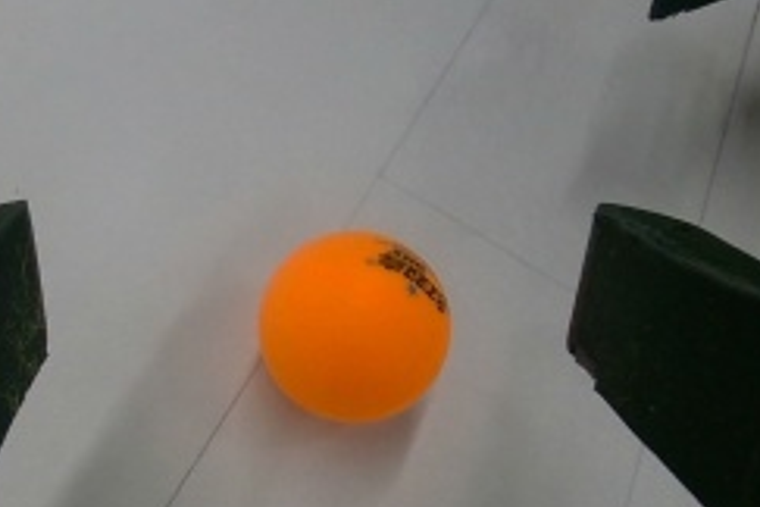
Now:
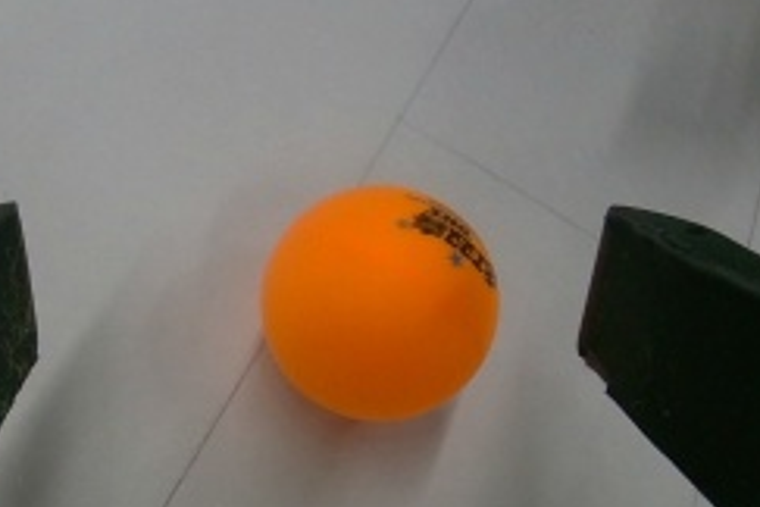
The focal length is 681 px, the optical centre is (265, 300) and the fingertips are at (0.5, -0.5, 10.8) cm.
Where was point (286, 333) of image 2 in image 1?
[280, 350]
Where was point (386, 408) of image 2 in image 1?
[362, 413]
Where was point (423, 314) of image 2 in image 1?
[391, 335]
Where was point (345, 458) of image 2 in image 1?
[329, 457]
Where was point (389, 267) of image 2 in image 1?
[364, 296]
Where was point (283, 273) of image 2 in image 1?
[277, 301]
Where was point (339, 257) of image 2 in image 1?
[321, 288]
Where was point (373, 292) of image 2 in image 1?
[348, 315]
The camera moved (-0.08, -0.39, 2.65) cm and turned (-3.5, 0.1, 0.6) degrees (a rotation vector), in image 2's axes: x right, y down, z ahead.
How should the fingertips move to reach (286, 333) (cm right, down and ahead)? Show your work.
In image 1: (280, 350)
Lens distortion: small
With the camera's turn undone = (280, 350) rotated by (3.5, -0.1, -0.6) degrees = (279, 308)
Parallax in y = 308 - 333 = -25 px
Pixels from centre = 308 - 300 = 8 px
Depth = (focal length · move down - pixels from centre · move ahead) / parallax = (681 · (-0.39) - 8 · 2.65) / (-25) = (-265.59 - 21.2) / (-25) = -286.79 / (-25) = 11.5 cm
Right of the camera = (x - centre x) · depth / focal length = (286 - 265) · 11.5 / 681 = 0.4 cm
Down from the camera = (y - centre y) · depth / focal length = (333 - 300) · 11.5 / 681 = 0.6 cm
From the fingertips = (right, down, depth) - fingertips = (0.4, 0.6, 11.5) - (0.5, -0.5, 10.8) = (-0.1, 1.1, 0.7) cm
If I closed now, would that point be between the fingertips? maybe
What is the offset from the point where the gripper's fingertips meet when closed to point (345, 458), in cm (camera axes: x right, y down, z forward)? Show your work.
In image 1: (329, 457)
Lens distortion: small
With the camera's turn undone = (329, 457) rotated by (3.5, -0.1, -0.6) degrees = (328, 413)
Parallax in y = 413 - 458 = -45 px
Pixels from centre = 413 - 300 = 113 px
Depth = (focal length · move down - pixels from centre · move ahead) / parallax = (681 · (-0.39) - 113 · 2.65) / (-45) = (-265.59 - 299.45) / (-45) = -565.04 / (-45) = 12.6 cm
Right of the camera = (x - centre x) · depth / focal length = (345 - 265) · 12.6 / 681 = 1.5 cm
Down from the camera = (y - centre y) · depth / focal length = (458 - 300) · 12.6 / 681 = 2.9 cm
From the fingertips = (right, down, depth) - fingertips = (1.5, 2.9, 12.6) - (0.5, -0.5, 10.8) = (1.0, 3.4, 1.8) cm
If I closed now, would that point be between the fingertips? no
